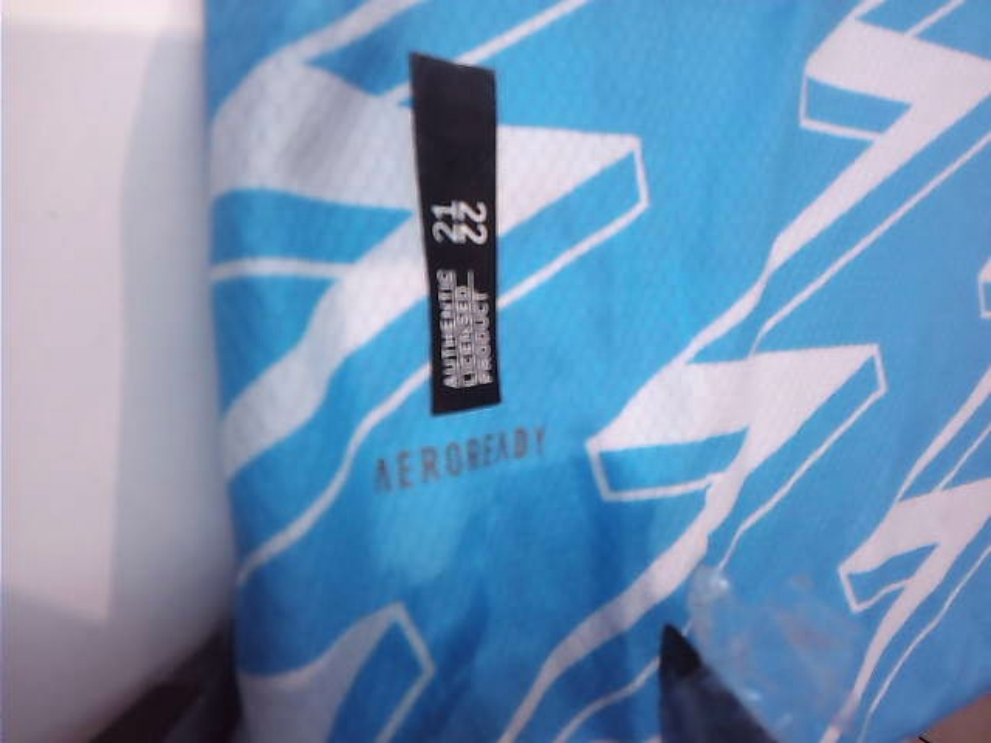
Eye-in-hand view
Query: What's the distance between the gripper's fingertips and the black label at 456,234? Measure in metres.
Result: ~0.060 m
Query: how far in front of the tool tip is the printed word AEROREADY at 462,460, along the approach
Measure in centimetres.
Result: ~2.6 cm
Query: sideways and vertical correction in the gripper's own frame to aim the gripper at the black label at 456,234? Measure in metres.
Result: 0.001 m right / 0.047 m up
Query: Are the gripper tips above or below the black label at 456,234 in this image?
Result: below
